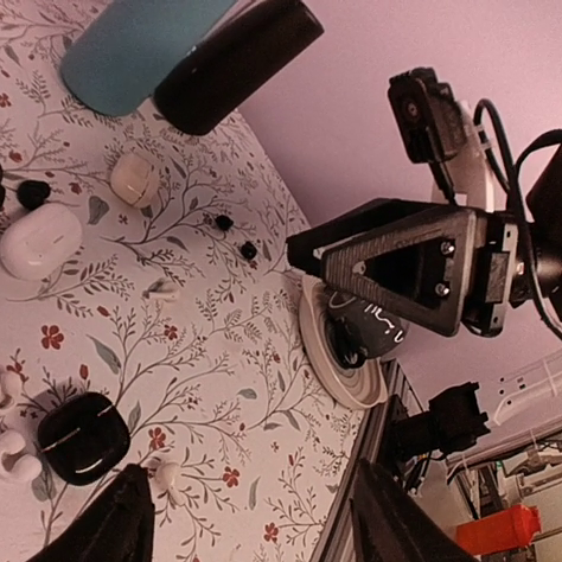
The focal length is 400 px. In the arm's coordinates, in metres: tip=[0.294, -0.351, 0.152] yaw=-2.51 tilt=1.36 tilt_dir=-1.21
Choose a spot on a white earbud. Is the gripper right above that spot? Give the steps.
White earbud: pixel (14, 465)
Going straight down, the gripper lands at: (30, 513)
Offset right in the picture: about -0.017 m
Offset up in the picture: about 0.021 m
Picture right, in the arm's axes = (cos(yaw), sin(yaw)) = (cos(-2.51), sin(-2.51)) = (-0.807, -0.590)
Picture up, in the arm's axes = (-sin(yaw), cos(yaw)) = (0.590, -0.807)
Move = offset right * picture right + offset up * picture up = -0.017 * (-0.807, -0.590) + 0.021 * (0.590, -0.807) = (0.026, -0.007) m
Goal = tip + move = (0.294, -0.351) + (0.026, -0.007) = (0.320, -0.358) m
Distance to move = sqrt(0.026^2 + (-0.007)^2) = 0.027 m
Lined up (within 0.02 m)? 0.027 >= 0.02, so no
